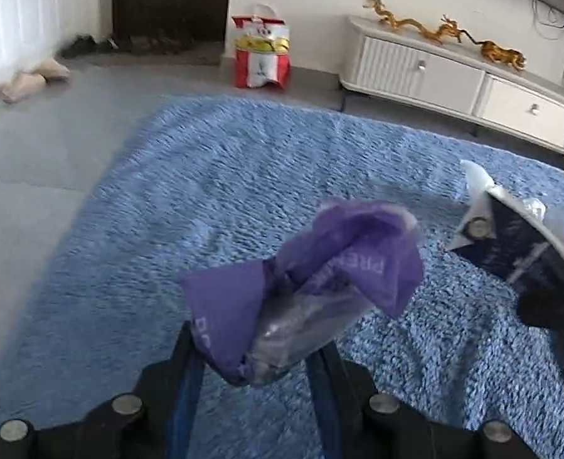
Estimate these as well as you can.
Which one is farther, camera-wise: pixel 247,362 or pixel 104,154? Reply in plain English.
Pixel 104,154 is further away.
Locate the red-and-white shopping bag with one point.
260,49
